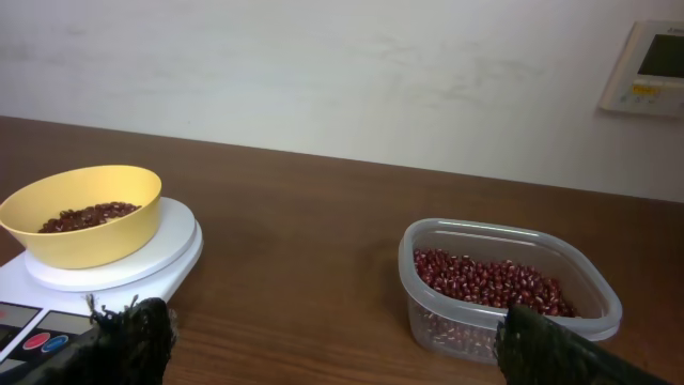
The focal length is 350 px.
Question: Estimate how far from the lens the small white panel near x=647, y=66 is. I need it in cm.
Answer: Roughly 49.8 centimetres.

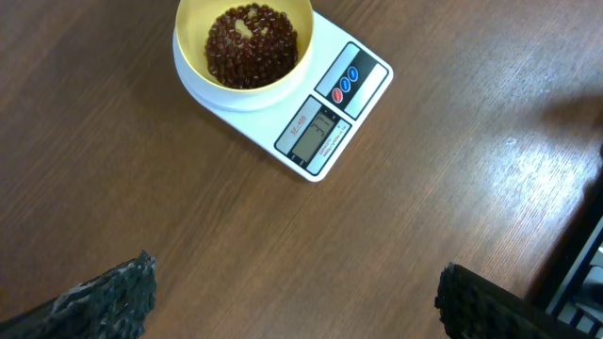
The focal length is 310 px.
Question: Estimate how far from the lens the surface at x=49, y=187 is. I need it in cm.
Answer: Roughly 33.1 centimetres.

